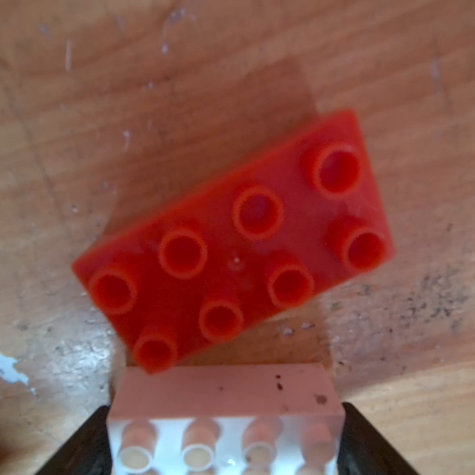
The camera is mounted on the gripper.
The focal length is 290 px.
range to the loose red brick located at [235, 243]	6.0 cm
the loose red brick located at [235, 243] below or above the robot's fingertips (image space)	above
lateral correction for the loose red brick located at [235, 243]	right by 0.1 cm
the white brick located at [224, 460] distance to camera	8.4 cm
